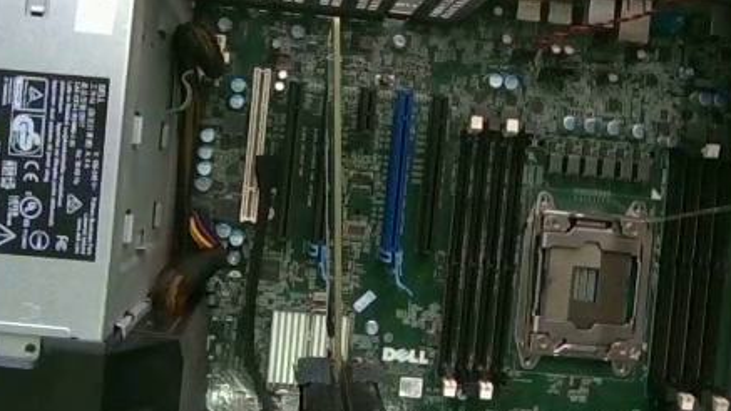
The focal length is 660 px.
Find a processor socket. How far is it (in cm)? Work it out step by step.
Pixel: (584, 271)
Edges: (579, 357), (589, 214)
Span in pixels = sqrt((589 - 579)^2 + (357 - 214)^2) = 143 px
Physical span ≈ 8.3 cm
Distance = focal length * physical span / span in pixels = 660 * 8.3 / 143 = 38.3 cm
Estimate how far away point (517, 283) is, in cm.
38.1
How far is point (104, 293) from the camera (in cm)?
23.1
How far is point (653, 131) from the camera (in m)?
0.384
